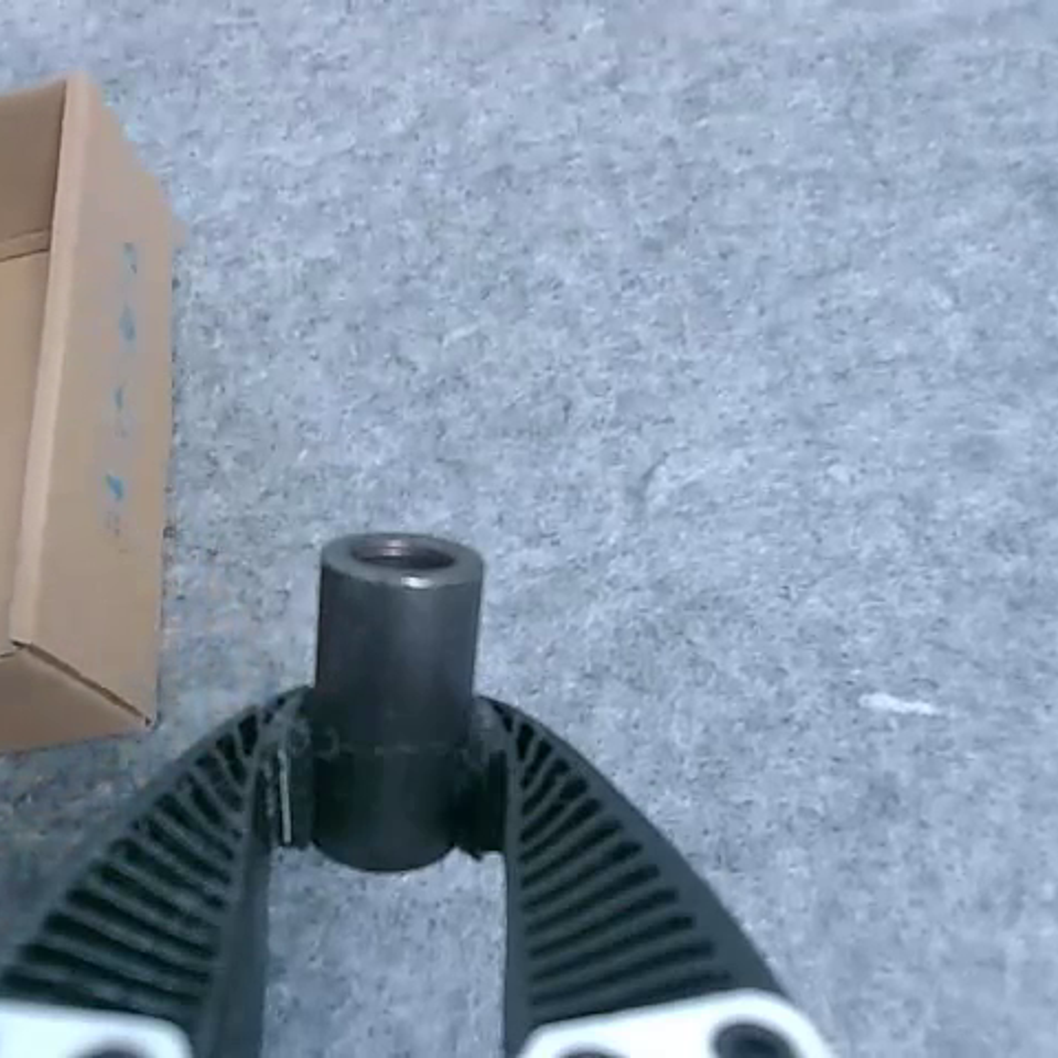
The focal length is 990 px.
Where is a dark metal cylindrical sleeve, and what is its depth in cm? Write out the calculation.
Location: (402, 596)
Opposite edges: (379, 870), (401, 536)
Apparent size = √((401 - 379)² + (870 - 536)²) = 335 px
Real size ≈ 3.9 cm
Distance from the camera = focal length · real size / apparent size = 990 · 3.9 / 335 = 11.5 cm
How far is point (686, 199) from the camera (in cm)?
25.5
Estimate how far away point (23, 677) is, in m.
0.182
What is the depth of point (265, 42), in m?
0.318
